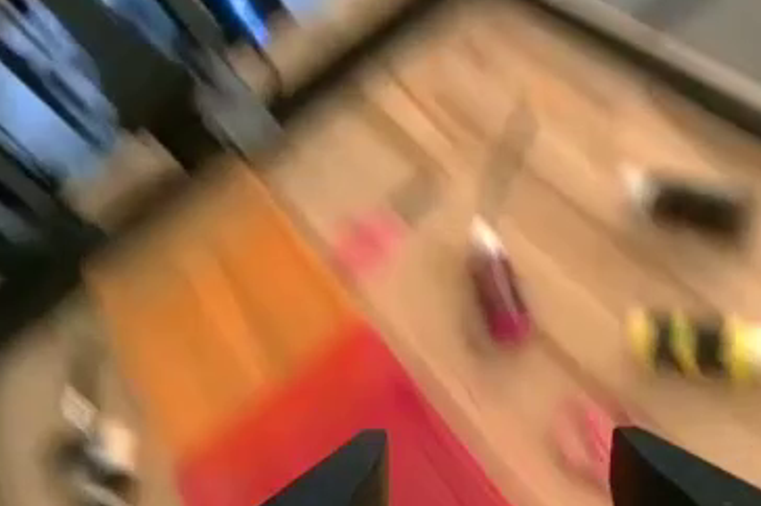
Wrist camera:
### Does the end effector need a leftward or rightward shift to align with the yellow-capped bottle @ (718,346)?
For the yellow-capped bottle @ (718,346), it's right.

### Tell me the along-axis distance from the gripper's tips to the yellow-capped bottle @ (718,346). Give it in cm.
Estimated 31.9 centimetres.

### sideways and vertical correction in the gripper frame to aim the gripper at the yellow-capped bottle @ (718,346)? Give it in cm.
Go 16.3 centimetres to the right and 9.7 centimetres down.

